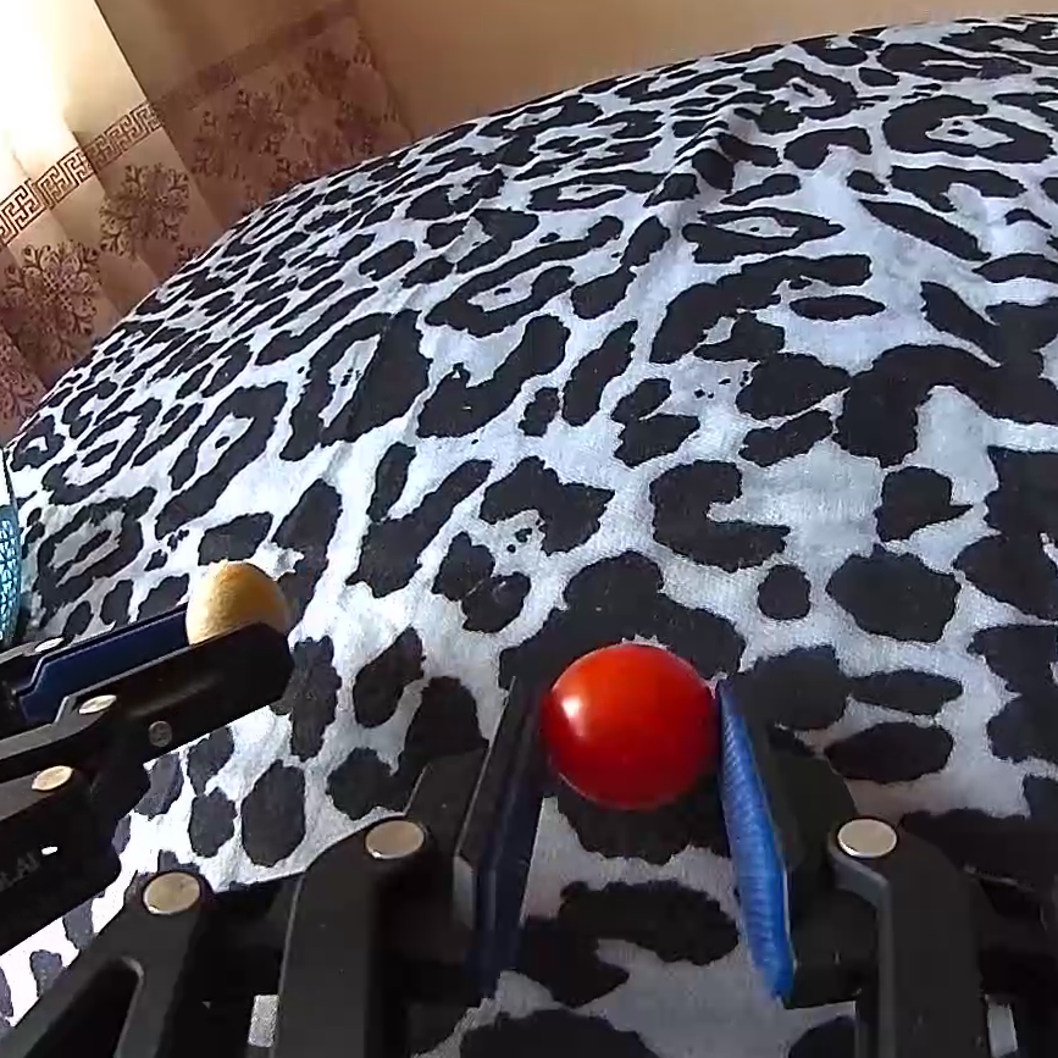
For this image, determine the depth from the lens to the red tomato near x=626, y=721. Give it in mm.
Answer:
Looks like 109 mm.
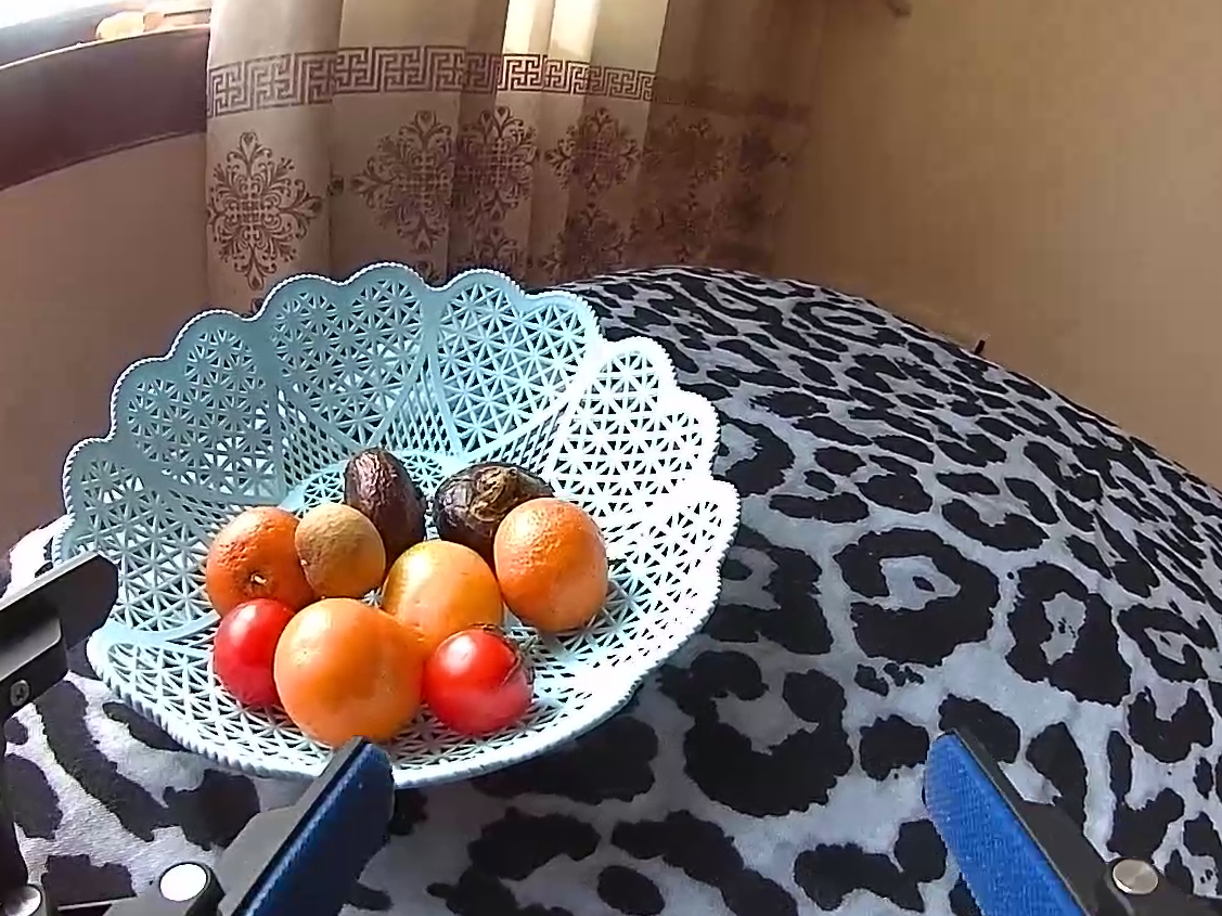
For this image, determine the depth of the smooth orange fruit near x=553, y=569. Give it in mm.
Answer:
Looks like 185 mm.
